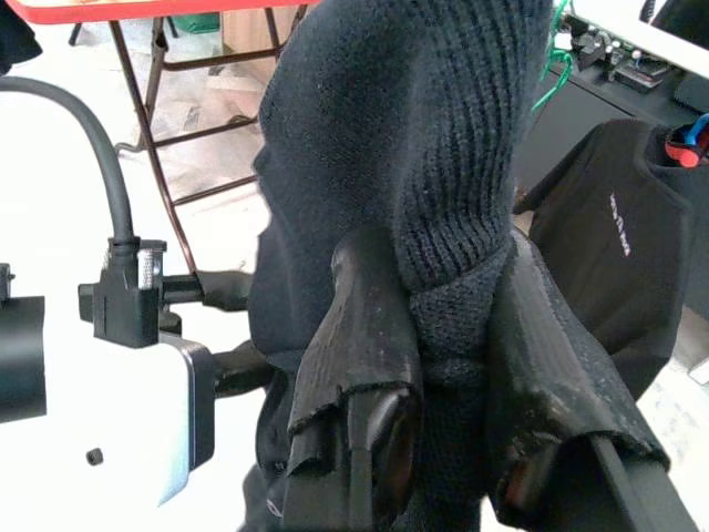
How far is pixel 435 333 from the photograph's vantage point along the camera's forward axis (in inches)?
2.54

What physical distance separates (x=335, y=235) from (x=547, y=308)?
0.197ft

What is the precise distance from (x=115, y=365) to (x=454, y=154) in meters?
0.14

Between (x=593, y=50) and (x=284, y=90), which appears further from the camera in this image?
(x=593, y=50)

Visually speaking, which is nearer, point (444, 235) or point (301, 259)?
point (444, 235)

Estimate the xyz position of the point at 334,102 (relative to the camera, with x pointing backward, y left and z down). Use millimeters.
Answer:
(-90, 4, -31)

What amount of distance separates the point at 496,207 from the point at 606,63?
1.22m

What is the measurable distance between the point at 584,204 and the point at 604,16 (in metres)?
0.22

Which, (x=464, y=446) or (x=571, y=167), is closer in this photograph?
(x=464, y=446)

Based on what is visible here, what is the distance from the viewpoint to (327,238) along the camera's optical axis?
114 mm

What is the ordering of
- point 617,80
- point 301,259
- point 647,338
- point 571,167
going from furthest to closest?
point 617,80
point 571,167
point 647,338
point 301,259

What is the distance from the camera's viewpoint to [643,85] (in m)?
0.98

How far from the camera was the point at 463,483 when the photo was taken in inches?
2.64

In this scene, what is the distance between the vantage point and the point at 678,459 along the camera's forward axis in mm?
961

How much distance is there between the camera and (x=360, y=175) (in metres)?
0.10

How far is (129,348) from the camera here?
15.1cm

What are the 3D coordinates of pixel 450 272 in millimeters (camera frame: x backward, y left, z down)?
(-65, -14, 2)

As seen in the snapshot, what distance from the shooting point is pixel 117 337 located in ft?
0.50

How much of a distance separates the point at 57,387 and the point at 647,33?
0.58 m

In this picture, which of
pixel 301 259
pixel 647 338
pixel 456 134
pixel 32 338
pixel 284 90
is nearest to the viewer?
pixel 456 134

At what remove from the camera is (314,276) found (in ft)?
0.41

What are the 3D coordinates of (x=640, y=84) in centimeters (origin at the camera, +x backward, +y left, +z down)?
(-98.3, -62.7, -38.5)
